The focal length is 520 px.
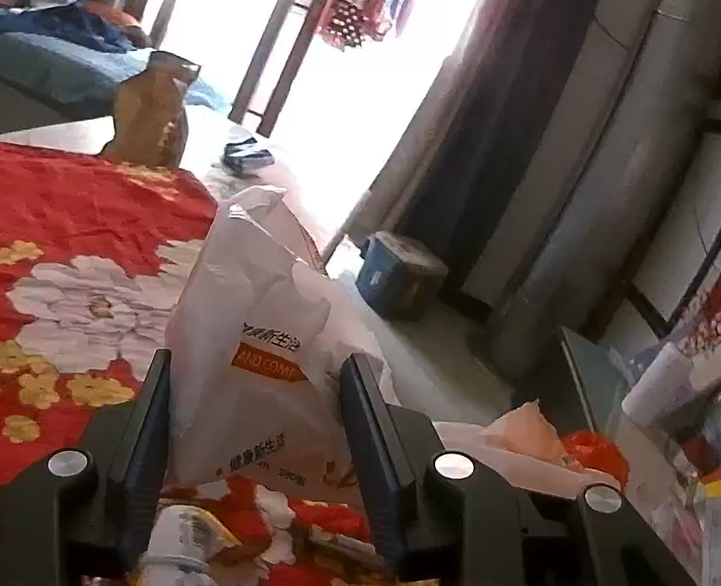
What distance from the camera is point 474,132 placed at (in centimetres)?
199.0

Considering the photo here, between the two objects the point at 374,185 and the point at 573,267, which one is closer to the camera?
the point at 573,267

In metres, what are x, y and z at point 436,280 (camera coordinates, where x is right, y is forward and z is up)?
(0.300, 2.018, 0.046)

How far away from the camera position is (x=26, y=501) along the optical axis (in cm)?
6.0

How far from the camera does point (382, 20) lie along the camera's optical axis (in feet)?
8.598

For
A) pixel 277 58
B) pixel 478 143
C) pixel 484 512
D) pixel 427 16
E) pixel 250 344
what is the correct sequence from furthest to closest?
pixel 427 16
pixel 277 58
pixel 478 143
pixel 250 344
pixel 484 512

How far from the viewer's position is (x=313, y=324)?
0.359 ft

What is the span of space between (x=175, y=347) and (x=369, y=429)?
1.77 inches

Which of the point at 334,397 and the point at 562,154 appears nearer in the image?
the point at 334,397

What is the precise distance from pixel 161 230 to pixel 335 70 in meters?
2.585

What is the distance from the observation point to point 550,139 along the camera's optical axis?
2.017m

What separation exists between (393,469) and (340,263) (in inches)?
82.89

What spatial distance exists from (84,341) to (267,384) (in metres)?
0.284

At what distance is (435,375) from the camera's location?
1789 mm

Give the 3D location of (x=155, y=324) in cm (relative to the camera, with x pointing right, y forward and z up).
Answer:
(-16.1, 38.6, -2.7)

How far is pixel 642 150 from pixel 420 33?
1520 mm

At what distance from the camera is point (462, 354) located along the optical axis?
2.025 m

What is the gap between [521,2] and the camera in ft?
5.808

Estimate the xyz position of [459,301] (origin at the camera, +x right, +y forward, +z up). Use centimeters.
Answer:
(45.6, 233.4, -4.3)

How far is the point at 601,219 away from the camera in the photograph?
69.52 inches

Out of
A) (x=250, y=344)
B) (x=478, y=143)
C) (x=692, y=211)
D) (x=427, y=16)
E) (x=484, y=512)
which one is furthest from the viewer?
(x=427, y=16)

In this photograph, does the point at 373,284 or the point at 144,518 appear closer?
the point at 144,518

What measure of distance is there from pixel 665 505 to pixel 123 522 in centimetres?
102.3
